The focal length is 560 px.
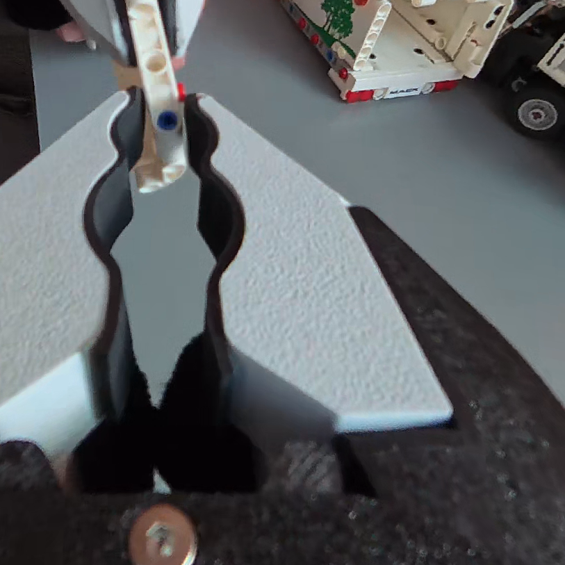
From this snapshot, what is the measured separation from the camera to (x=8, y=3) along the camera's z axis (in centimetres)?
22.6

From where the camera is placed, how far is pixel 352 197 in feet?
0.883

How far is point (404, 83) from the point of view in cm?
30.3

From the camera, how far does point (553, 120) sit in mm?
311

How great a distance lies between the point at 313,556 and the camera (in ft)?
0.186

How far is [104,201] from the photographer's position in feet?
0.308

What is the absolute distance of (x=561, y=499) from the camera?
69 millimetres

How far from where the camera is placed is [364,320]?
82 mm
